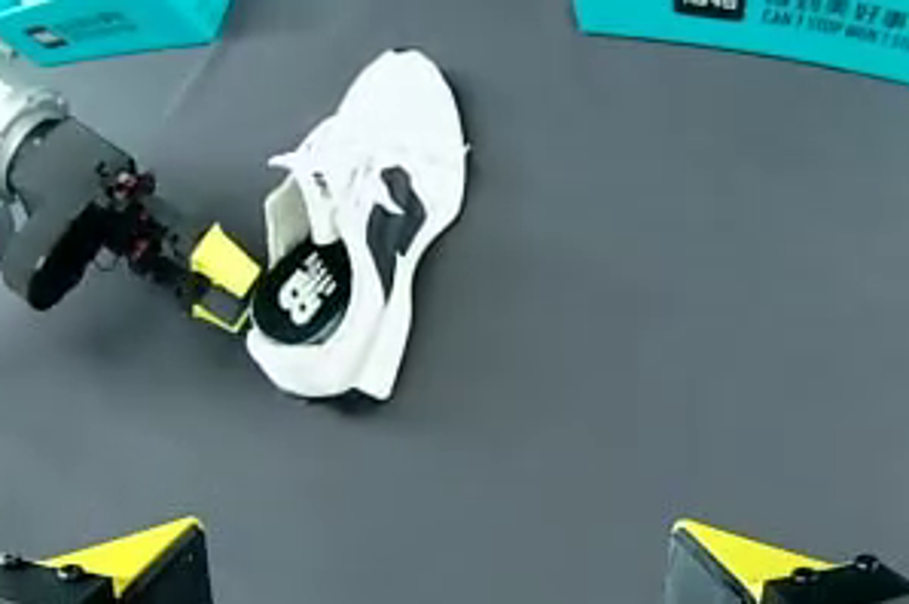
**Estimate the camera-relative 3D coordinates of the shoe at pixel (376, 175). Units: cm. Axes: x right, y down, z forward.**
(-4.6, -8.7, 44.6)

